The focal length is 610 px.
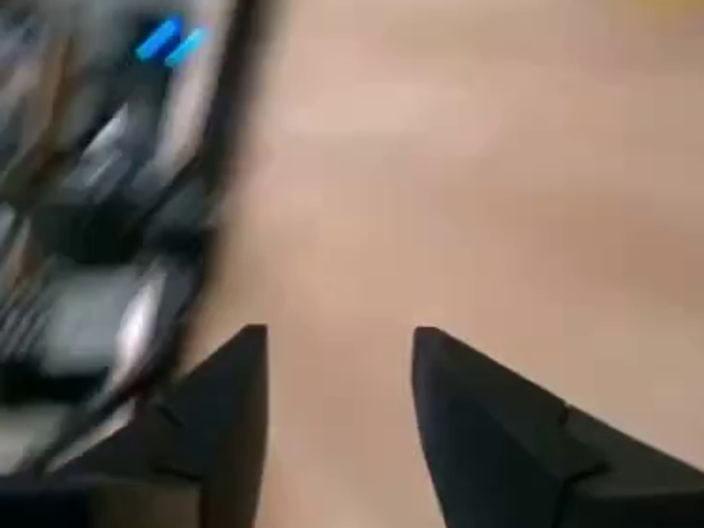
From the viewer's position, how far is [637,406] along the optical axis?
0.27 meters

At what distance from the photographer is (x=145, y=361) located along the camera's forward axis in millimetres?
655

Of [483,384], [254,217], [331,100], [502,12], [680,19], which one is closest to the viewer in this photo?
[483,384]

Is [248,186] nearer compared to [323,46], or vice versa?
[323,46]

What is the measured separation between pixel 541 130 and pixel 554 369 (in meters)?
0.12

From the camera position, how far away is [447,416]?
0.09m

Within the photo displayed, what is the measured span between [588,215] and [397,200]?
0.14m

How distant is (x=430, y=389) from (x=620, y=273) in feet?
0.71

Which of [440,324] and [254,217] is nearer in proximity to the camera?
[440,324]

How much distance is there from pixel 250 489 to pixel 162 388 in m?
0.61

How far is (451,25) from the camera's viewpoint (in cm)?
38.3

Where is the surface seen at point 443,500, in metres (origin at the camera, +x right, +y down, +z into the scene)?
(0.014, 0.036, 0.094)

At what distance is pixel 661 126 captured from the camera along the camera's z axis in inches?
10.90

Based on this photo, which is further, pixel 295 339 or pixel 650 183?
pixel 295 339

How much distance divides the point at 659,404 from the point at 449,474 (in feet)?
0.69

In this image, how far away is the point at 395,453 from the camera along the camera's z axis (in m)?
0.38

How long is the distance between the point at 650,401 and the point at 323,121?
0.31m

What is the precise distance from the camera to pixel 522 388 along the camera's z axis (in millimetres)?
83

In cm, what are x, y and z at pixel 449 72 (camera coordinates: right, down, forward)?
(5.9, -11.8, 38.0)

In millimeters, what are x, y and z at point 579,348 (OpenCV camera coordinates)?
(105, 39, 295)

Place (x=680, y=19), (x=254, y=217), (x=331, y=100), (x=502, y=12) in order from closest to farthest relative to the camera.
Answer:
(x=680, y=19)
(x=502, y=12)
(x=331, y=100)
(x=254, y=217)

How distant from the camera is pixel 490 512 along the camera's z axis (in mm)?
78

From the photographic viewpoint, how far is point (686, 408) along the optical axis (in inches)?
10.09
